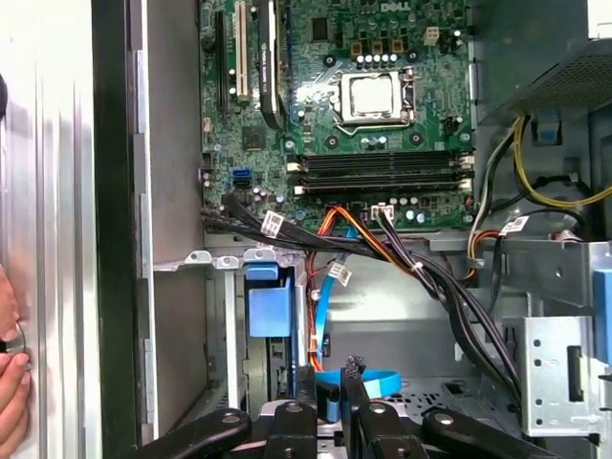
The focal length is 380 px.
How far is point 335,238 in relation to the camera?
0.288m

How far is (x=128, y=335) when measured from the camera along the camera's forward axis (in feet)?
0.631

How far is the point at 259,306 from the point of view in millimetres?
205

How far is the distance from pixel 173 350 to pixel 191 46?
258 millimetres

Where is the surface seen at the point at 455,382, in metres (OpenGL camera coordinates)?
(0.139, -0.138, -0.349)

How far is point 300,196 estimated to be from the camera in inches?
13.48

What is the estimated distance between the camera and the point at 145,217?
0.198 metres

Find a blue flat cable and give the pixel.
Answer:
(373, 382)

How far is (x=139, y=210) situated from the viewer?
19.8 cm

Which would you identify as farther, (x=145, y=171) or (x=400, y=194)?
(x=400, y=194)

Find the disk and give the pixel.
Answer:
(268, 310)

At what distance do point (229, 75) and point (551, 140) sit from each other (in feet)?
0.980

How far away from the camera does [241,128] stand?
348 mm

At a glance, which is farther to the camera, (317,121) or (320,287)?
(317,121)

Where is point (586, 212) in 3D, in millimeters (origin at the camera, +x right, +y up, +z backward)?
(242, 18, -322)

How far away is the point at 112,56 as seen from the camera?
192 mm

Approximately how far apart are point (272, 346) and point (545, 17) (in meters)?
0.259

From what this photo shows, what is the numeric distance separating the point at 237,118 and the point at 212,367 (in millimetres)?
235

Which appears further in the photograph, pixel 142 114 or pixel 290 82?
pixel 290 82
